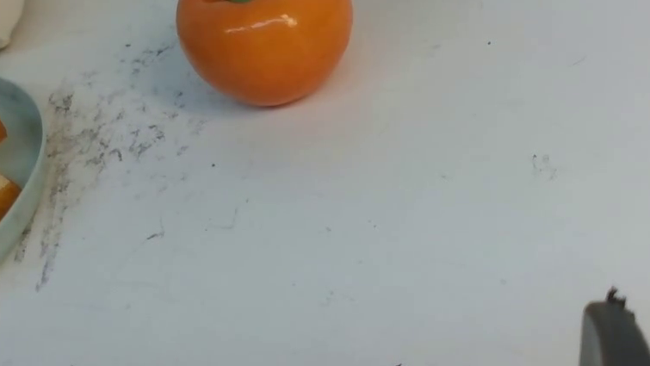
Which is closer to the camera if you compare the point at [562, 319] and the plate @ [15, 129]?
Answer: the point at [562, 319]
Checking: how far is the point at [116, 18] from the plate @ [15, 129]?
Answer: 0.120 m
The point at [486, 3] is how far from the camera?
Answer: 0.419 m
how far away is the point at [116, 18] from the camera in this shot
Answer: 0.498 m
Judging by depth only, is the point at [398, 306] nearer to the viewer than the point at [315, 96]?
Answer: yes
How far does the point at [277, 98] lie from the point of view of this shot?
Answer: 0.376 m
